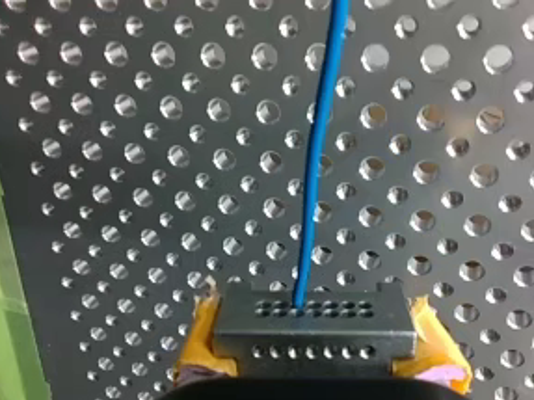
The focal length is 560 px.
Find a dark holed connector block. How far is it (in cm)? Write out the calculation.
Position in the image: (339, 337)
Edges: (214, 331), (413, 331)
Span in the image = 413 - 214 = 199 px
True span: about 4.1 cm
Depth = focal length * true span / span in the image = 560 * 4.1 / 199 = 11.5 cm
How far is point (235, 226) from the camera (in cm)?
23.8
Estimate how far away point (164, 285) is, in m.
0.264
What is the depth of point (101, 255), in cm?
26.7
